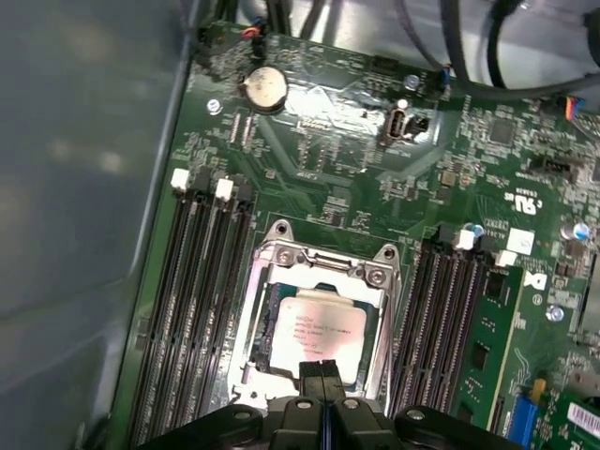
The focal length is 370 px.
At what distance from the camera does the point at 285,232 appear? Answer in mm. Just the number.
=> 187
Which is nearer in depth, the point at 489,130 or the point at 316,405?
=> point at 316,405
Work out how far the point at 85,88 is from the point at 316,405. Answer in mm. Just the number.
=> 117
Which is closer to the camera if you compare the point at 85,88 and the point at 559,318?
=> point at 85,88
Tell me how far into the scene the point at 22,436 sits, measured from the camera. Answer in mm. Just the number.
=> 122
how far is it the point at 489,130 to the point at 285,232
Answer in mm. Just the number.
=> 118
